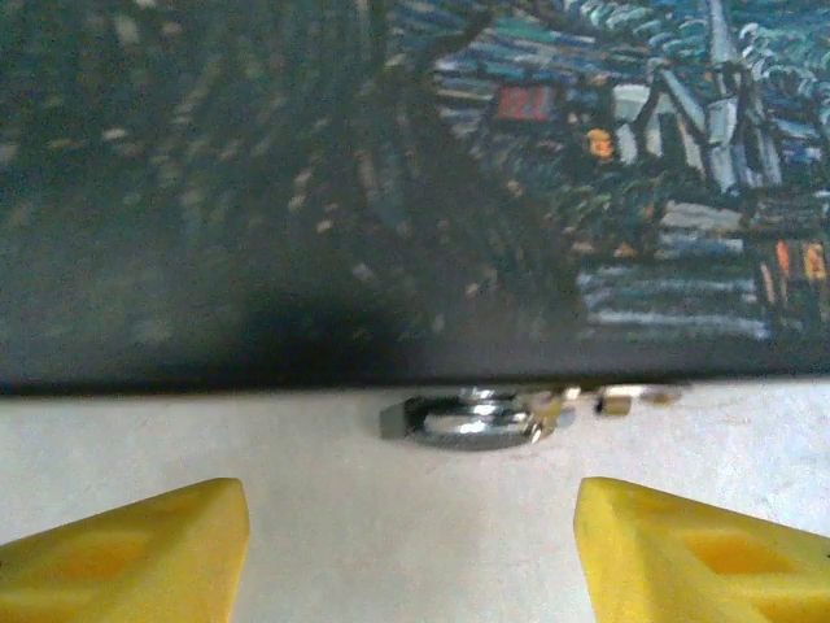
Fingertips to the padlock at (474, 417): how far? About 2.3 centimetres
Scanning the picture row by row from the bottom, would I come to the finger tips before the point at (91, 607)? No
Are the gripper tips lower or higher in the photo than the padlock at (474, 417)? Lower
